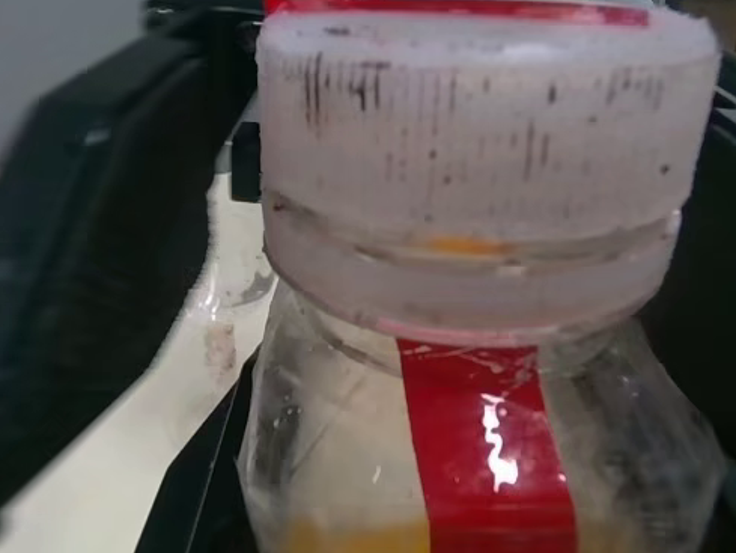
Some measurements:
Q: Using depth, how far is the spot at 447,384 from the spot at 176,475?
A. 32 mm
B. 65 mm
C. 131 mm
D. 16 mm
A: A.
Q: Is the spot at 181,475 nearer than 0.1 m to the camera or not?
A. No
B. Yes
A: B.
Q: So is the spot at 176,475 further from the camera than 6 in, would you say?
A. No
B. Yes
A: A.
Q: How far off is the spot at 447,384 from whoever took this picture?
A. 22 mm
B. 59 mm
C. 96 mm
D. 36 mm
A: B.
